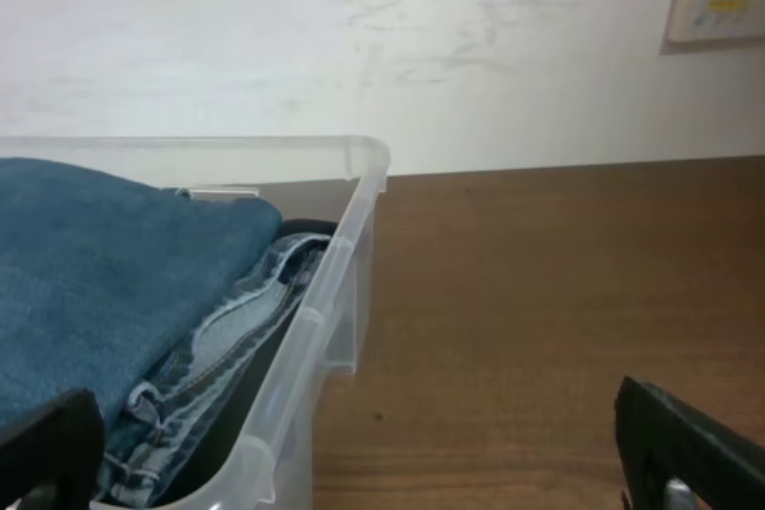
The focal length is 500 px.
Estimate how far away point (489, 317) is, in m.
0.384
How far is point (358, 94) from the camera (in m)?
0.577
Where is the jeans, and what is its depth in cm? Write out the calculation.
Position in the image: (177, 401)
Endpoints: (182, 342), (236, 382)
Size in pixels = √((236 − 182)² + (382 − 342)²) = 67 px
Real size ≈ 2.9 cm
Distance = focal length × real size / size in pixels = 500 × 2.9 / 67 = 21.6 cm
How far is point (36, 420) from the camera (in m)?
0.076
